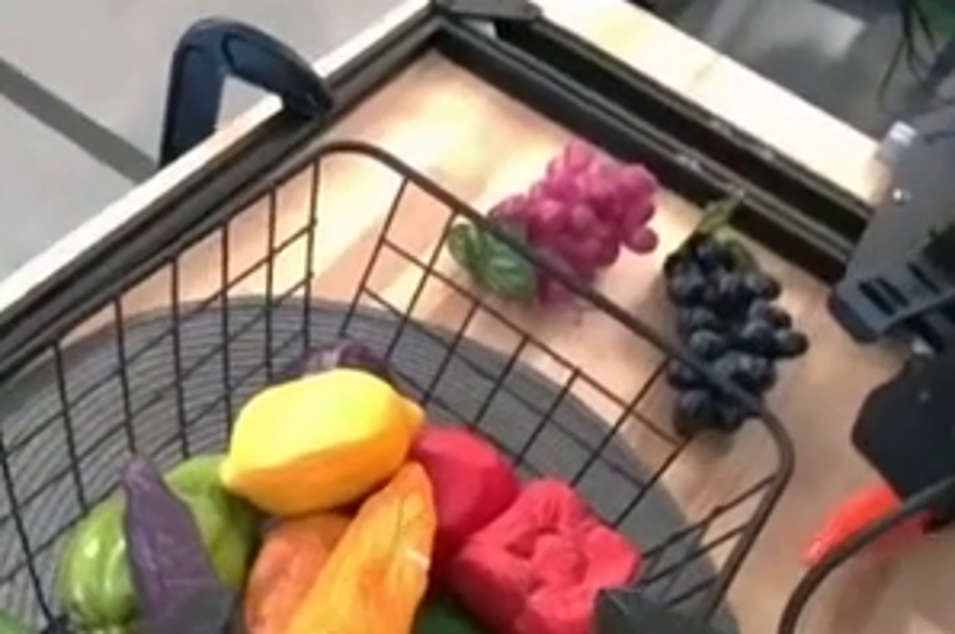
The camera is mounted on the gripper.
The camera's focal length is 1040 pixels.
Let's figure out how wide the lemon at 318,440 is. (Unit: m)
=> 0.061 m, roughly.
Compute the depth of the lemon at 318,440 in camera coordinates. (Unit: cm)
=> Somewhere near 38.3 cm.
